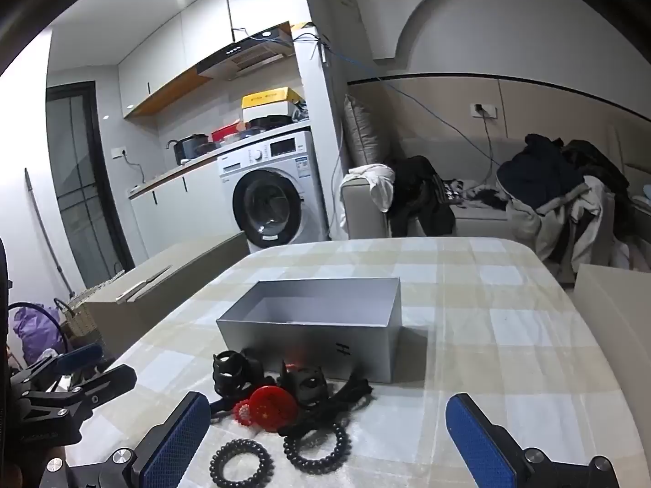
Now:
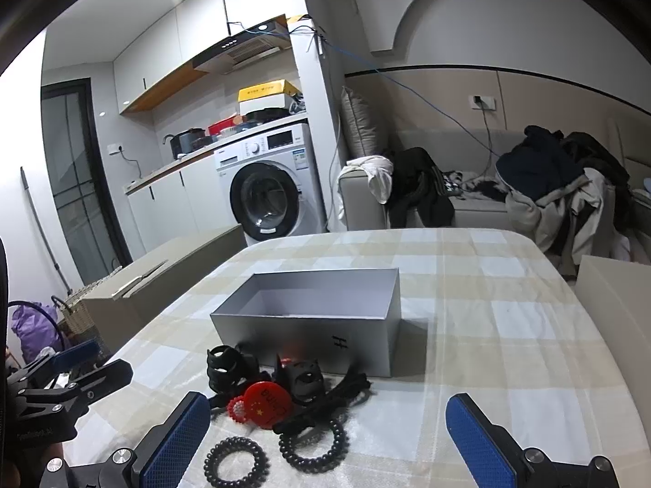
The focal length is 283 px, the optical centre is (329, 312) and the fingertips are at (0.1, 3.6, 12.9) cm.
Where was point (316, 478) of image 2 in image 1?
[319, 479]
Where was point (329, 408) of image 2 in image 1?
[332, 412]
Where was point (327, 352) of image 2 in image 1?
[330, 358]
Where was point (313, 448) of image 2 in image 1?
[316, 450]
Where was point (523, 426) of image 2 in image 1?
[519, 430]
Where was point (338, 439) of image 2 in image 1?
[341, 442]
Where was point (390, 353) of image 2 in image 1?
[391, 359]
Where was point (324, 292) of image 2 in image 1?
[327, 300]
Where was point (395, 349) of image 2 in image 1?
[396, 355]
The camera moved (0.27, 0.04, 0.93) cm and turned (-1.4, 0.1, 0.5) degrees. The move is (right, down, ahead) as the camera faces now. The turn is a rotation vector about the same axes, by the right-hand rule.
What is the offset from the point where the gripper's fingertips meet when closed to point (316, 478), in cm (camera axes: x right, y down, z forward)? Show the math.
Same point in image 1: (319, 479)
Lens distortion: too large to triangulate
Depth by eye ~ 17.6 cm
Right of the camera ~ -0.9 cm
Down from the camera ~ 11.8 cm
Offset = (right, down, depth) - fingertips = (-0.9, 11.8, 17.6) - (0.1, 3.6, 12.9) = (-1.0, 8.2, 4.7) cm
Would the fingertips close on that exact spot? no
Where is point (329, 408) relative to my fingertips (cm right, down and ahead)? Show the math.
Same point in image 1: (332, 412)
Lens distortion: small
With the camera's turn undone = (332, 412) rotated by (1.4, -0.1, -0.5) degrees = (332, 404)
Disparity in y = 404 - 408 = -4 px, too small to triangulate
Depth by eye ~ 21.6 cm
Right of the camera ~ 0.0 cm
Down from the camera ~ 7.6 cm
Offset = (right, down, depth) - fingertips = (0.0, 7.6, 21.6) - (0.1, 3.6, 12.9) = (-0.1, 4.0, 8.7) cm
Would the fingertips close on that exact spot? no
